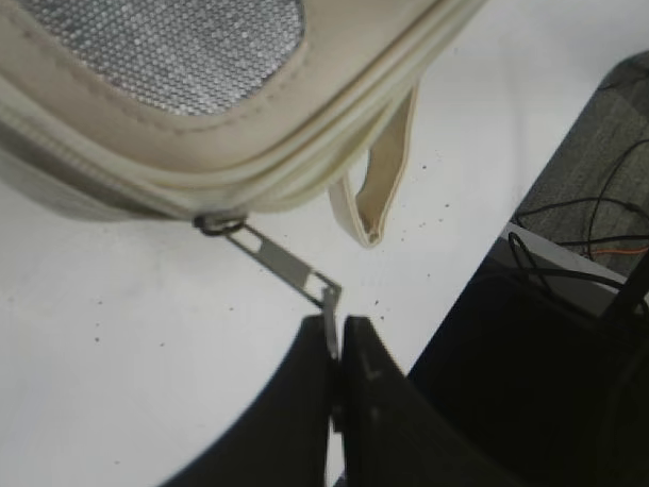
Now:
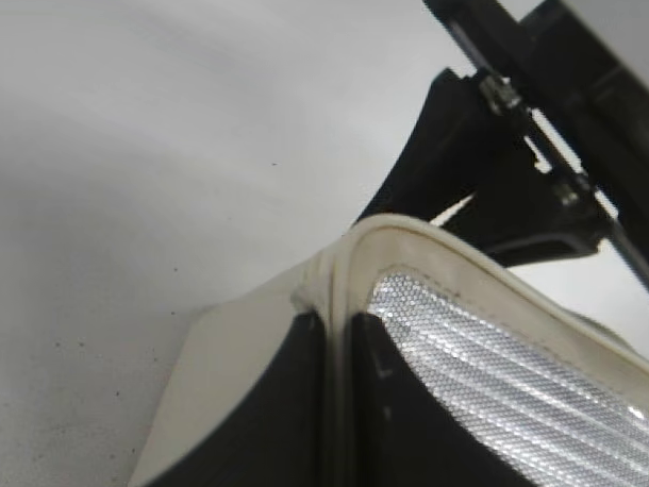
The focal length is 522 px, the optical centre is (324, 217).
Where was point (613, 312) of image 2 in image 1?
out of view
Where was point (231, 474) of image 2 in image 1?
on the gripper
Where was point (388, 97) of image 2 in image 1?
out of view
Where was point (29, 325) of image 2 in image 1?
out of view
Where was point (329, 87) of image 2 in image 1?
out of view
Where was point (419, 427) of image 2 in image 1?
on the gripper
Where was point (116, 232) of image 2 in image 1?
out of view
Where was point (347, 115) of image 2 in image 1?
out of view
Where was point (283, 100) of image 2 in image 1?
out of view
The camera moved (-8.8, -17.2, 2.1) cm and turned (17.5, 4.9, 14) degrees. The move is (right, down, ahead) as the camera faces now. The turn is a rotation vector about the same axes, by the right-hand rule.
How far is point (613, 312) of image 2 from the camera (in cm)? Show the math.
In image 1: out of view, so can't triangulate
Depth ≈ 32.6 cm
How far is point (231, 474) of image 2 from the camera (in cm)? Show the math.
In image 1: it moves with the camera, so can't triangulate
Depth ≈ 6.4 cm
